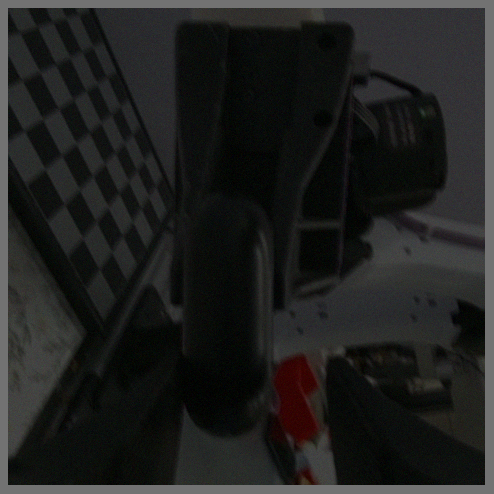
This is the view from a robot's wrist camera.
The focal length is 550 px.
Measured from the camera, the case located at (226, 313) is 0.134 m away.
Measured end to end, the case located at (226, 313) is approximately 0.062 m.
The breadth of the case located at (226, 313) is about 0.022 m.
